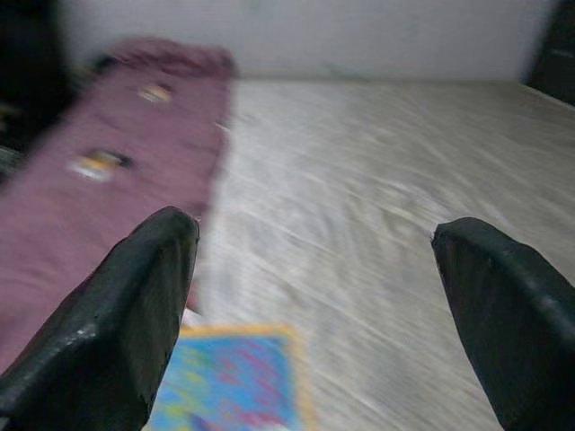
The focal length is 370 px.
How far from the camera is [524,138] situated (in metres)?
1.108

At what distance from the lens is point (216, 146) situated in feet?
2.965

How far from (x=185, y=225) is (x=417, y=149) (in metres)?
0.997

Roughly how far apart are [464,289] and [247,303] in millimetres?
475

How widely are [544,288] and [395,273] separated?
1.831ft

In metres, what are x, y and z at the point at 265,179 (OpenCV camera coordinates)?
(-0.047, -0.077, 0.830)

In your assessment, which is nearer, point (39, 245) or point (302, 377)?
point (302, 377)

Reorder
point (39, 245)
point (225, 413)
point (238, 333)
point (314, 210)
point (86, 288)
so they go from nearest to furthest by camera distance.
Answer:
point (86, 288)
point (225, 413)
point (238, 333)
point (39, 245)
point (314, 210)

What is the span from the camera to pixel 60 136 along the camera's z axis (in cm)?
90.5

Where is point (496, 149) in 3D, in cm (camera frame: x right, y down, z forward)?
(58.8, -17.9, 102.4)

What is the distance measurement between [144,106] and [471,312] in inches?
45.34

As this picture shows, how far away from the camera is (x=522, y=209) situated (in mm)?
777

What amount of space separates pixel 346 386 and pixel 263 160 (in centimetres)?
58.6

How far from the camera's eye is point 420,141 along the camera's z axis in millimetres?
1044

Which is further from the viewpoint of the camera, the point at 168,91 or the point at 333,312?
the point at 168,91

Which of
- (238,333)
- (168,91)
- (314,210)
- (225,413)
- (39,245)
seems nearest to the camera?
(225,413)

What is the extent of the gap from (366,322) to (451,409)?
0.143 metres

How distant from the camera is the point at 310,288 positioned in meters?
0.568

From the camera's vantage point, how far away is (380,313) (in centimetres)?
53.3

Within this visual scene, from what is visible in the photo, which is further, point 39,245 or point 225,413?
point 39,245

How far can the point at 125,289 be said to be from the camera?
0.207 ft

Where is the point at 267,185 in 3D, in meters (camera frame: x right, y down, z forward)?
(-0.042, -0.061, 0.809)

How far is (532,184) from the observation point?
86.8 cm
